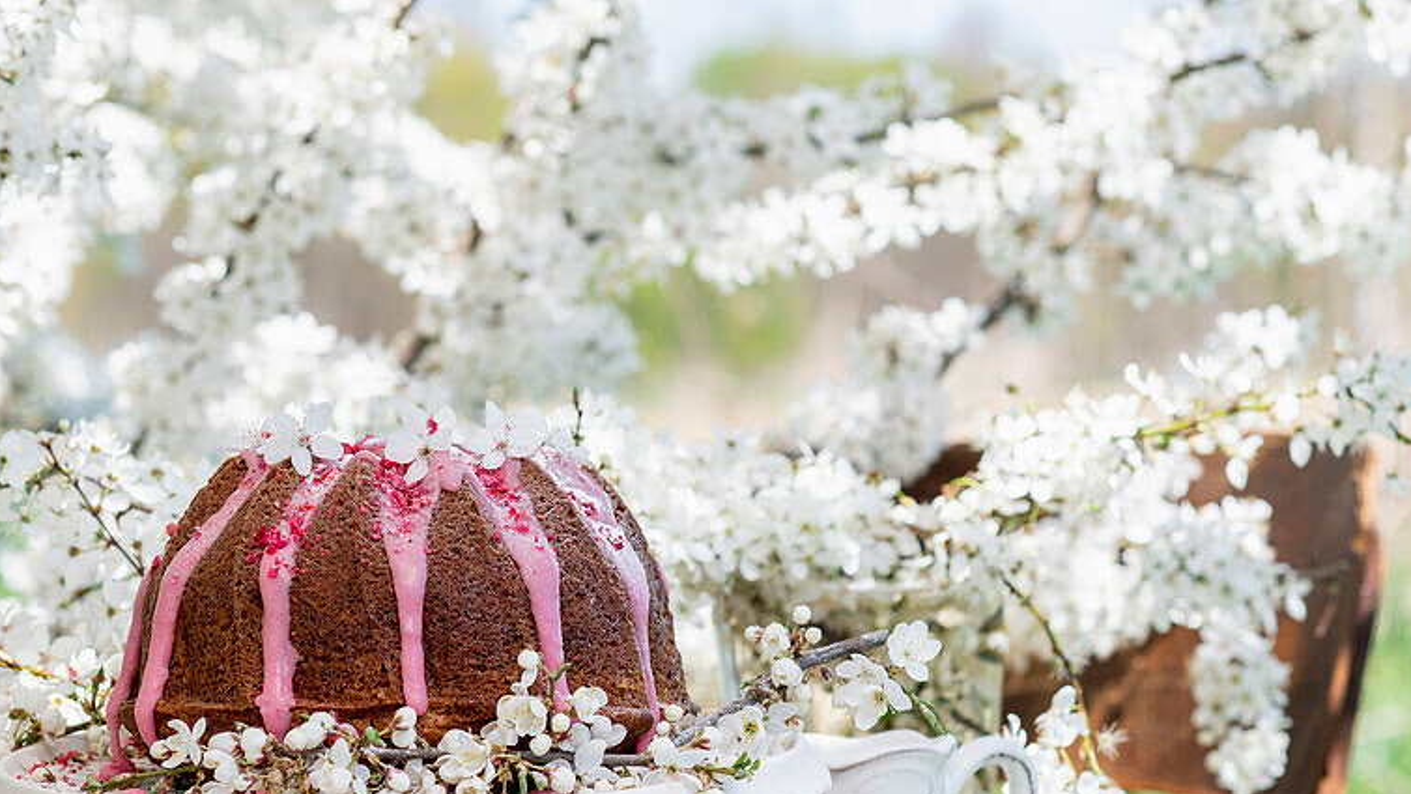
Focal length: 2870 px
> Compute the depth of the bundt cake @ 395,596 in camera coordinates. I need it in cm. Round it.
roughly 107 cm
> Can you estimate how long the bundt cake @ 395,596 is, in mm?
roughly 200 mm
